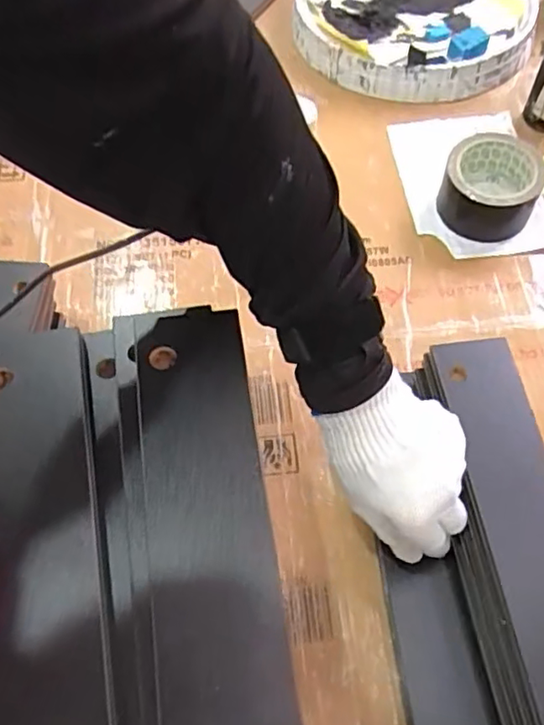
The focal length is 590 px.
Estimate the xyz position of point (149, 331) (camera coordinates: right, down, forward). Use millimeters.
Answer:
(-71, -14, 357)

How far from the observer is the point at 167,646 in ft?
0.805

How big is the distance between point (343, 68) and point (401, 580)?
1.865ft

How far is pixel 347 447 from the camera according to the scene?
372 mm

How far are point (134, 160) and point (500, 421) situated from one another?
0.308m

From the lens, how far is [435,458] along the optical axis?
14.12 inches

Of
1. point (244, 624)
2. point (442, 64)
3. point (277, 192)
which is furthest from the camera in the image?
point (442, 64)

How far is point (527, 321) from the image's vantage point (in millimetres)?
567

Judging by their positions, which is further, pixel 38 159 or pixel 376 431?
pixel 376 431

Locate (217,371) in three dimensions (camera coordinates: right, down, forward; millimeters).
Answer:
(-30, 8, 336)

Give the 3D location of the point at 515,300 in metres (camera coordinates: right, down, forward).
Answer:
(0.238, -0.055, 0.582)

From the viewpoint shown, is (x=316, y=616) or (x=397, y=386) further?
(x=316, y=616)

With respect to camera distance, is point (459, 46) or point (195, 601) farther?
point (459, 46)

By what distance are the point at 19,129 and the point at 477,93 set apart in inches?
24.02

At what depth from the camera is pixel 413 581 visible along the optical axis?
1.379 ft

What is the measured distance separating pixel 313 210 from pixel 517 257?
0.360 m

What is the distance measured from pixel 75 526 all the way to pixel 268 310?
0.527 ft

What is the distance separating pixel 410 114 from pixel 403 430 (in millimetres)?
482

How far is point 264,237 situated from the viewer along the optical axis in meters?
0.323

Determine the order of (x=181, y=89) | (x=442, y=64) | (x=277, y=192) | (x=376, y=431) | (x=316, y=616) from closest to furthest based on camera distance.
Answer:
(x=181, y=89) → (x=277, y=192) → (x=376, y=431) → (x=316, y=616) → (x=442, y=64)

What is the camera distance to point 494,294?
58.5 cm

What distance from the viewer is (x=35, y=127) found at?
0.839 feet

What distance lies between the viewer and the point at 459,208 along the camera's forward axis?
62.7cm
